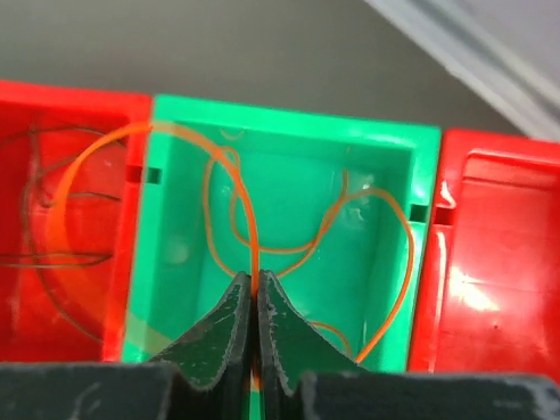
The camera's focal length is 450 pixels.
Query: quick q: the surface at <175, 116> under 0.08 meters from the cam?
Result: No.
Query: What's the depth of the surface at <447, 220> in this frame, in m?
Result: ~0.181 meters.
Query: Compare the depth of the surface at <285, 316> and the surface at <148, 237>. Which is farther?
Result: The surface at <148, 237>.
Query: how much further is the surface at <530, 288> than the surface at <427, 334> from the cam
In m, please.
Result: ~0.069 meters.
Query: I'd like the distance from the camera to the surface at <80, 216>. In m, please.
Result: ~0.277 meters.
Query: I'm wondering how far the surface at <80, 216> is from the surface at <427, 334>. In m, please.
Result: ~0.214 meters.
